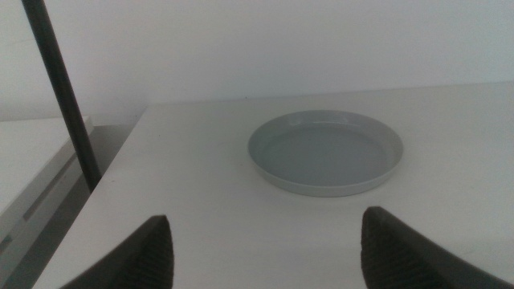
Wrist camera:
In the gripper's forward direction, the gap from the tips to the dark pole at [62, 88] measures 29.3 cm.
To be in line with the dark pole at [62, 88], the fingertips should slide 21.3 cm left.
